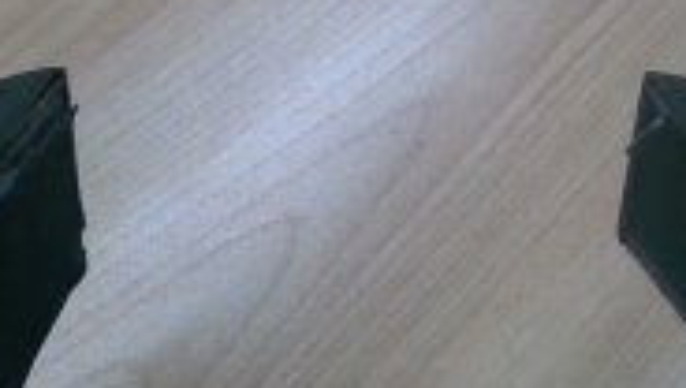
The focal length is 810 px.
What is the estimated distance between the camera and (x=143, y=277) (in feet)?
0.510

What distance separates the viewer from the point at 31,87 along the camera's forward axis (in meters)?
0.095

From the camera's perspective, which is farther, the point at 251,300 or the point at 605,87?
the point at 605,87

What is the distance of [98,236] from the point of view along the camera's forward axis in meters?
0.157

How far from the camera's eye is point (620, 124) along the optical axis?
18.2 centimetres

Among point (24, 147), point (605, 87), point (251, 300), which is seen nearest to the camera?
point (24, 147)

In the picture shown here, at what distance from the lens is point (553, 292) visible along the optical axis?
166 millimetres

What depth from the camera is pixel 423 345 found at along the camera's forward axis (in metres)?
0.158

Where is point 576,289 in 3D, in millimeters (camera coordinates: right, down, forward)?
(46, 19, 166)

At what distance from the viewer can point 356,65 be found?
179mm

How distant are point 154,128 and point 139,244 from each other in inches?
1.00

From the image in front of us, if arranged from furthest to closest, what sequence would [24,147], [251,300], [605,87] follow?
[605,87]
[251,300]
[24,147]

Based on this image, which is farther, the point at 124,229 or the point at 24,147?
the point at 124,229

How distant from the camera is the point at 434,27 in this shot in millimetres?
185

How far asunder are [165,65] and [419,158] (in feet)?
0.191

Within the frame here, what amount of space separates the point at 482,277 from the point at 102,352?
75mm

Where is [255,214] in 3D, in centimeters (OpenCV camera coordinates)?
(-1.8, 0.4, 16.3)

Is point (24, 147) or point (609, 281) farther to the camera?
point (609, 281)

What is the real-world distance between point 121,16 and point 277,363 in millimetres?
83

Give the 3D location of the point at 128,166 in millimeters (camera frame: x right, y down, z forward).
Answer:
(-44, -6, 164)

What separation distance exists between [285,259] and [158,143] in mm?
36

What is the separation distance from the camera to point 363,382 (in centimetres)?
15.4

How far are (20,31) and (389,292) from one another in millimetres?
97
